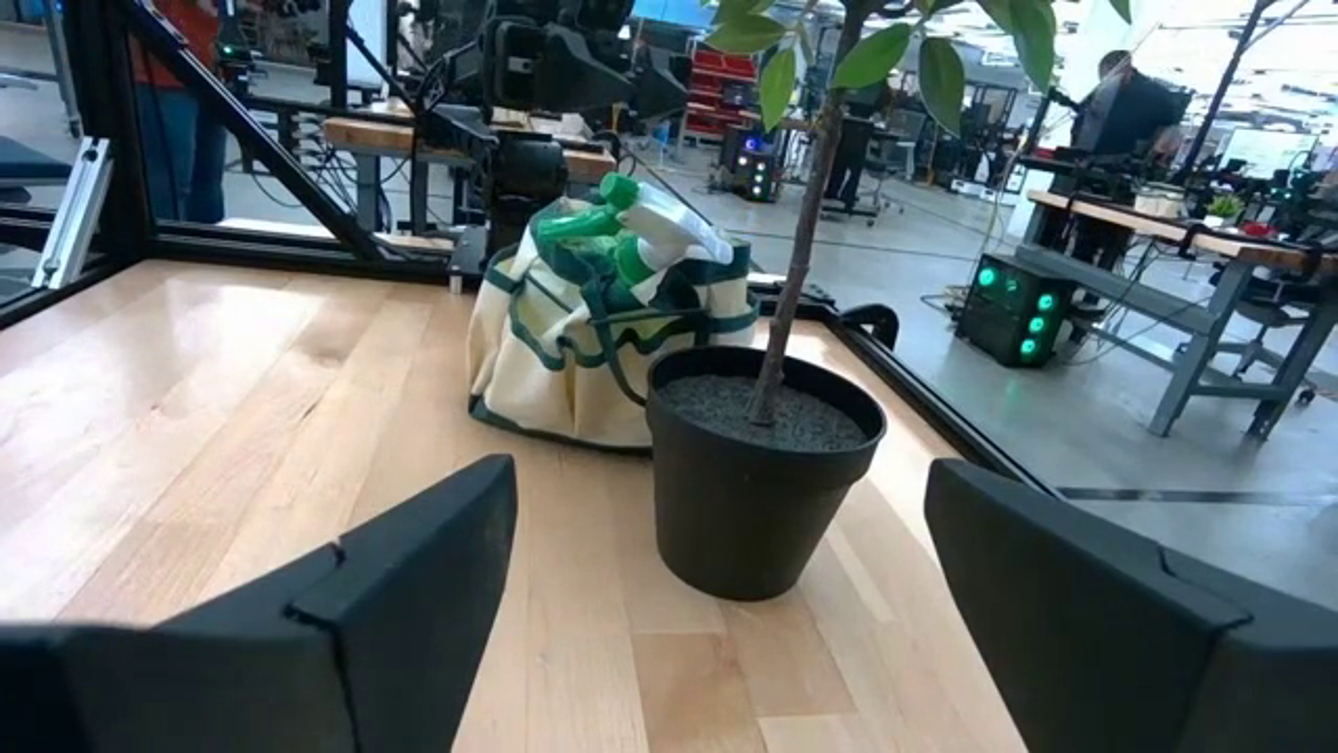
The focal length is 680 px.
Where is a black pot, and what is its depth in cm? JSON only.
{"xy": [749, 498], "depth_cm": 30.4}
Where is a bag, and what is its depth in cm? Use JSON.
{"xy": [569, 337], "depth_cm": 40.1}
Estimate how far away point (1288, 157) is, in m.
3.027
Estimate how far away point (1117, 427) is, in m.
2.743
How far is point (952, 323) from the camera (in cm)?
374.5
